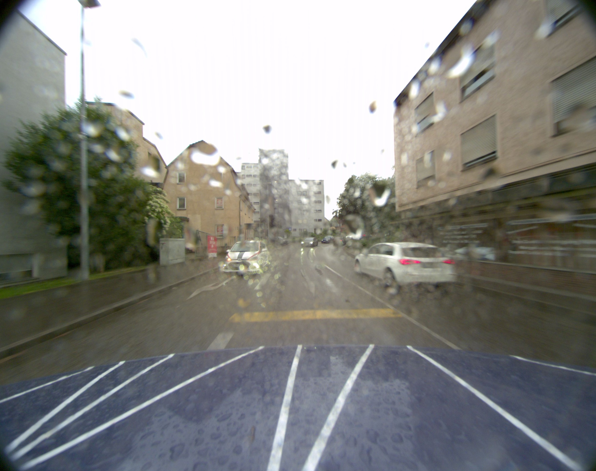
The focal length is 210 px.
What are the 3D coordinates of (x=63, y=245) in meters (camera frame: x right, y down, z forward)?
(-11.62, 0.52, 10.69)

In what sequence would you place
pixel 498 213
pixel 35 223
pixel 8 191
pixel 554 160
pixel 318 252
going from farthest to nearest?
pixel 318 252, pixel 35 223, pixel 8 191, pixel 498 213, pixel 554 160

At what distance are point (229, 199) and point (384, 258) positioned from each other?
1981 centimetres

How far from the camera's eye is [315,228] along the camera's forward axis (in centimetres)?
6422

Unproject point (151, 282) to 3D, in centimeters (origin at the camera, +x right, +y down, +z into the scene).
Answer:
(-548, 177, 801)

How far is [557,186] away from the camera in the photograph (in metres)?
5.75

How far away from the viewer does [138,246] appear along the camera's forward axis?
39.2 feet

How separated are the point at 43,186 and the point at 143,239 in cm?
495

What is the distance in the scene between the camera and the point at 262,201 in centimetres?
6130

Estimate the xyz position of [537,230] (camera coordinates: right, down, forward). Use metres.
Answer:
(7.42, -0.16, 6.48)

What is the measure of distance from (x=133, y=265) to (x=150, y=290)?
7.47m

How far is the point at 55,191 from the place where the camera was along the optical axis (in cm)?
815

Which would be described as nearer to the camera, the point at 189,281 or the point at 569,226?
the point at 569,226

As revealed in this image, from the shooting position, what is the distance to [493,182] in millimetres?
6806

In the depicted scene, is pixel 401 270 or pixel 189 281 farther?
pixel 189 281

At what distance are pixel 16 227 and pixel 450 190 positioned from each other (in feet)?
58.9

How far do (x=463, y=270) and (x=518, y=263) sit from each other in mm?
4273

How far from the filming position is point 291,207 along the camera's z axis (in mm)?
62653

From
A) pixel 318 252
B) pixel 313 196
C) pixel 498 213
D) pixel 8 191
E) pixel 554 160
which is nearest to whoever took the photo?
pixel 554 160

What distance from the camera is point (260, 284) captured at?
25.8ft

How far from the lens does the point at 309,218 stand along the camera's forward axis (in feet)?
207

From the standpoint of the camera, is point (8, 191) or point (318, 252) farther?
point (318, 252)

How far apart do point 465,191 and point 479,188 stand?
0.56 meters
